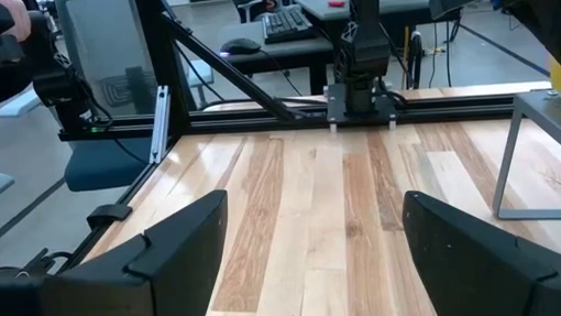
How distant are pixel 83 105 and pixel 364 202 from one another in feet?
2.04

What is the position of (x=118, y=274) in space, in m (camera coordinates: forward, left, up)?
(0.059, 0.026, -0.019)

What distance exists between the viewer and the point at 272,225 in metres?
0.46

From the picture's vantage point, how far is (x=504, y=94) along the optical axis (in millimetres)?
681

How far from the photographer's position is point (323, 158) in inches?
23.00

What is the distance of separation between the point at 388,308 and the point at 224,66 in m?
0.48

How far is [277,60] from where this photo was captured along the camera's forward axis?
3.296 feet

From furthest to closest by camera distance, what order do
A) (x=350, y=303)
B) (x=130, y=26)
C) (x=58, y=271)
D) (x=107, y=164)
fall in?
(x=130, y=26), (x=107, y=164), (x=58, y=271), (x=350, y=303)

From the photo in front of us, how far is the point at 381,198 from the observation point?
0.48 metres

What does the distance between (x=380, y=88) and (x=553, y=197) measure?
0.35 meters

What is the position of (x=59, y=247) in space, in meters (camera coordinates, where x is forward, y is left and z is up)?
(1.770, 1.084, -0.437)

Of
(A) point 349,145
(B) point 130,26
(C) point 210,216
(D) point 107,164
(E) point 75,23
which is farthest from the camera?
(B) point 130,26

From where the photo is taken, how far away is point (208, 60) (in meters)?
0.65

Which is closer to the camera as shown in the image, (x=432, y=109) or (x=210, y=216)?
(x=210, y=216)

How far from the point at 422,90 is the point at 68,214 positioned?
198.9 centimetres

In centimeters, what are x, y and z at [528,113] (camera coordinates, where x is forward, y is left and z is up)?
(32.6, -23.0, 4.1)

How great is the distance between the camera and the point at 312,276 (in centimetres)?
37.9

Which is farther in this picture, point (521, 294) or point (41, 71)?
point (41, 71)

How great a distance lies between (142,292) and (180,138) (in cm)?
69.0

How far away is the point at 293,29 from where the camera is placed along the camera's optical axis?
42.66 inches

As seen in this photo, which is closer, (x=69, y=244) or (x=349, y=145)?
(x=349, y=145)

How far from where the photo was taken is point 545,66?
10.419ft

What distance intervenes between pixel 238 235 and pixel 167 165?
0.794 ft
